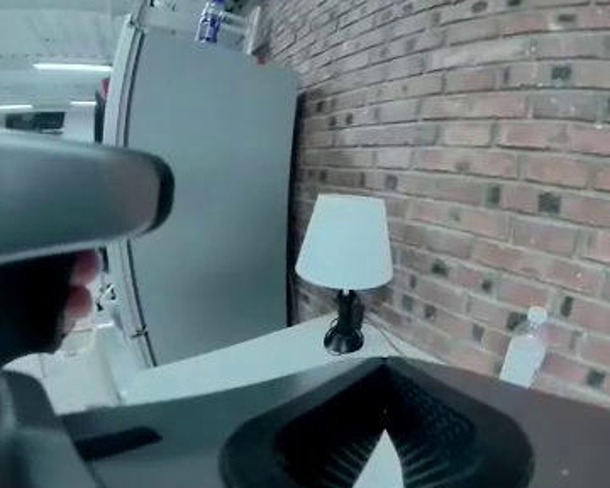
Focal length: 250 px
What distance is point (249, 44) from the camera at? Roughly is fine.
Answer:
~115 cm
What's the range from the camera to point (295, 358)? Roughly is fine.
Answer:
~57 cm
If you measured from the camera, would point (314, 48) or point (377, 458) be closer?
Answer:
point (377, 458)
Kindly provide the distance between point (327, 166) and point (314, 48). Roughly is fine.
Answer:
~48 cm
